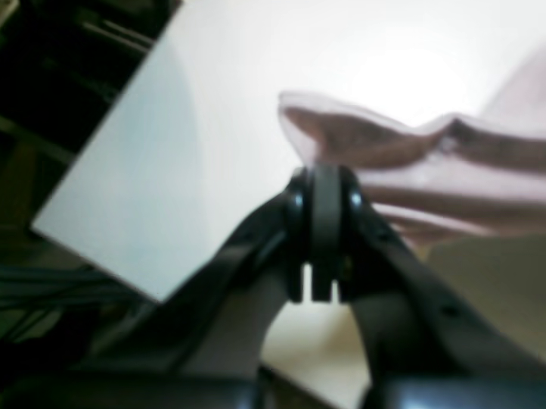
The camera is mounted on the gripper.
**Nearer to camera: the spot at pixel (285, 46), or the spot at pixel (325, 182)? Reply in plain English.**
Should be the spot at pixel (325, 182).

